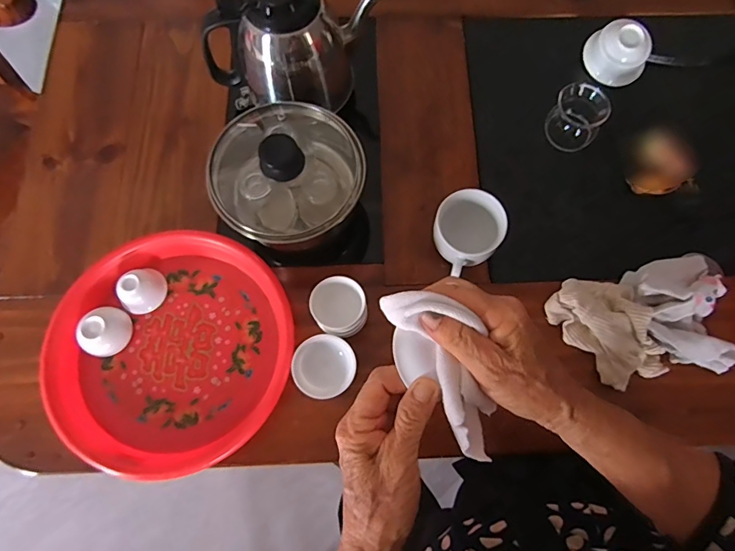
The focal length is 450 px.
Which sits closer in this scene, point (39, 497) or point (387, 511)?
point (387, 511)

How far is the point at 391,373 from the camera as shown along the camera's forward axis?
0.995ft

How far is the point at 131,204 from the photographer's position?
1.900ft

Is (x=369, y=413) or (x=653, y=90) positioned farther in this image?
(x=653, y=90)

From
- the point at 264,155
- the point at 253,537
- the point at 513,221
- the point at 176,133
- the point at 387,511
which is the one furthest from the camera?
the point at 253,537

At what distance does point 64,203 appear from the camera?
1.885 ft

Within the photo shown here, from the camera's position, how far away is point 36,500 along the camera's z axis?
112.3 centimetres

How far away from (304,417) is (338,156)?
0.985 ft

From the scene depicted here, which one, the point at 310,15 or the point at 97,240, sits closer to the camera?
the point at 310,15

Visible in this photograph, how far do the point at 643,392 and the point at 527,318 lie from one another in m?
0.299

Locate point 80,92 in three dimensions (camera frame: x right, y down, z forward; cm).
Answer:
(-37.6, -24.1, 61.6)

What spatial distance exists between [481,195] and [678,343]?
25.9 centimetres

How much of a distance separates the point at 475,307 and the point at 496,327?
0.72 inches

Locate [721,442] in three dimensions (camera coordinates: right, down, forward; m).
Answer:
(0.382, 0.180, 0.466)

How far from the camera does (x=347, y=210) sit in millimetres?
497

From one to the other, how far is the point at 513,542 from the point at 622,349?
0.231 meters

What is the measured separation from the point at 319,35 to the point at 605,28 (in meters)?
0.384

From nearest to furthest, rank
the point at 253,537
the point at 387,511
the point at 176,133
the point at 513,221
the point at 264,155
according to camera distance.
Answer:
the point at 387,511
the point at 264,155
the point at 513,221
the point at 176,133
the point at 253,537

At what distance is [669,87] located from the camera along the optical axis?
0.610 metres

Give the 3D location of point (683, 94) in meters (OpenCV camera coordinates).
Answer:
(0.446, -0.255, 0.613)

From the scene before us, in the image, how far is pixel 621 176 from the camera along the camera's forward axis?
1.801 ft

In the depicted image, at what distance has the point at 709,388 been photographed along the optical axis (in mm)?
474

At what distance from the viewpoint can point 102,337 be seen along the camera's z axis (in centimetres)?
50.0
